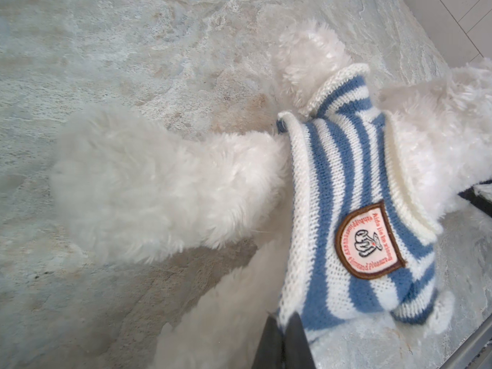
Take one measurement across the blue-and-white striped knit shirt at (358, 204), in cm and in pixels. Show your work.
Physical size ~ 14.1 cm
Edge pixels: (358, 64), (359, 315)
Size in the image = sqrt((359 - 358)**2 + (315 - 64)**2) = 251 px
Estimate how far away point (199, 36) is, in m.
0.301
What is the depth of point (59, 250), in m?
0.166
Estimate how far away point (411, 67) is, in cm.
51.1
